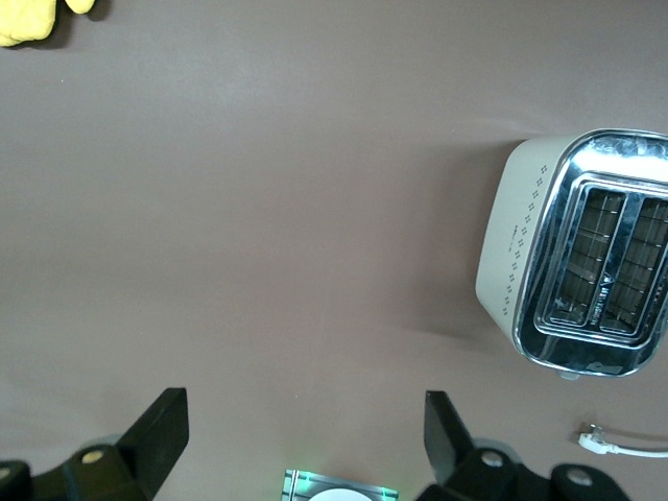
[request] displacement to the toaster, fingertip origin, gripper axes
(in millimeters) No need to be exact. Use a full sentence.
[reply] The move that takes the tool tip to the toaster, in its own frame, is 267 mm to the right, 13 mm up and 265 mm forward.
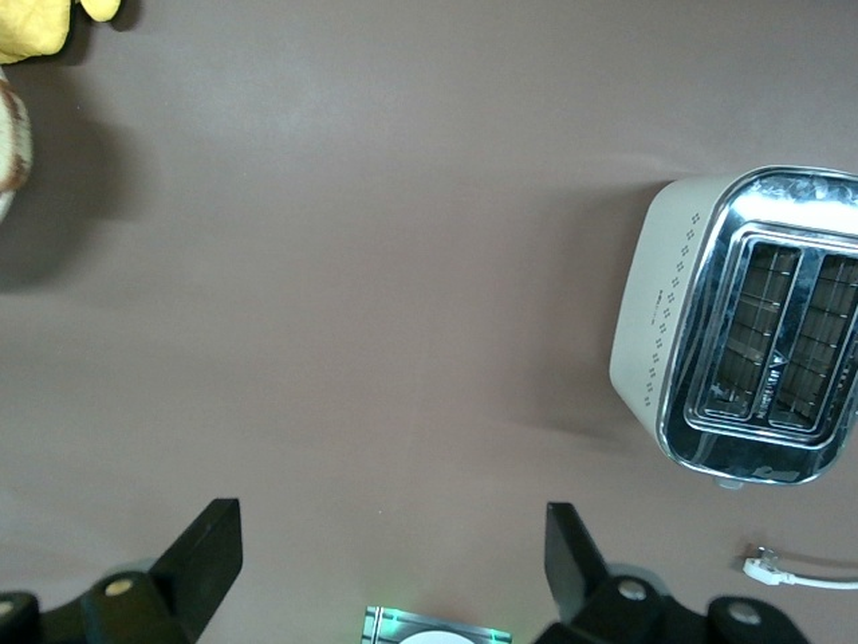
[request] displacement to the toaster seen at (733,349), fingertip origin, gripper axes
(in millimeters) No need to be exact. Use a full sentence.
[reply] The move that takes the tool tip to the toaster seen at (733,349), in its own frame, is 264 mm to the right, 8 mm up and 265 mm forward.
